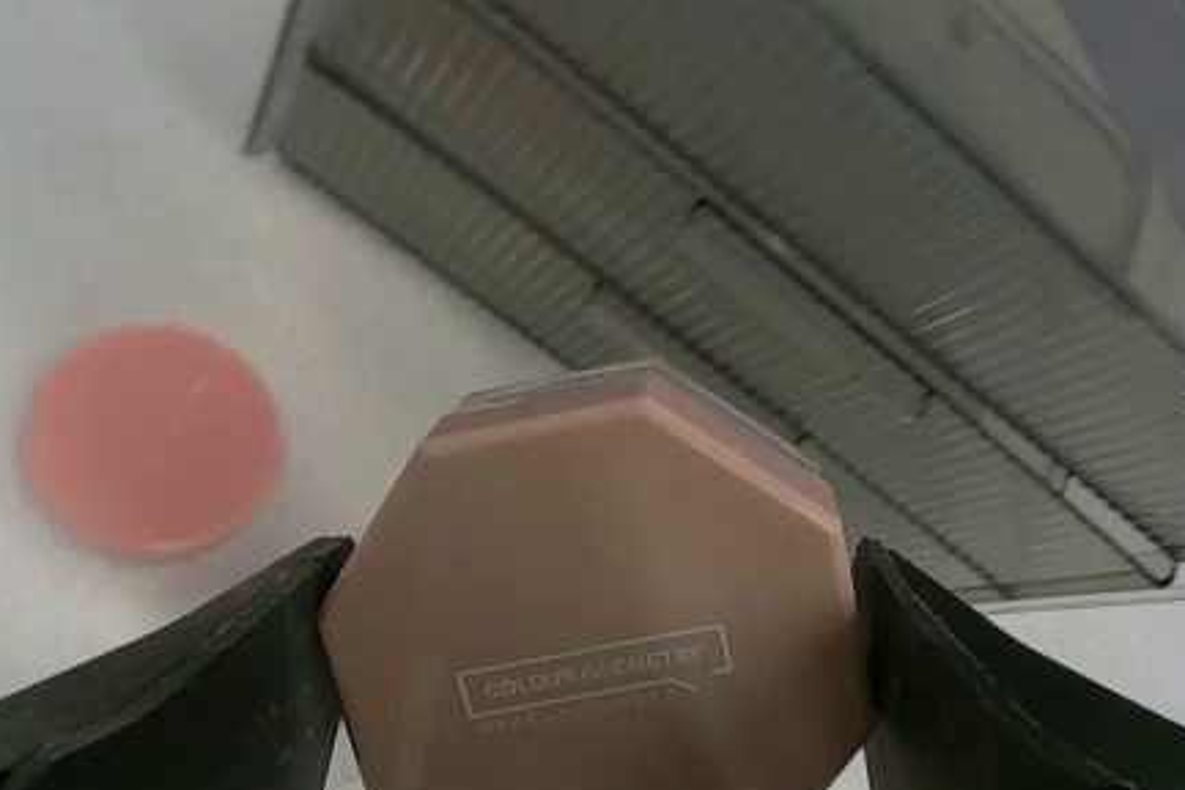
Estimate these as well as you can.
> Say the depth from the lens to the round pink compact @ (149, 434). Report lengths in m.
approx. 0.247 metres
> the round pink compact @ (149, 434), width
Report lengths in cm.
approx. 5.5 centimetres
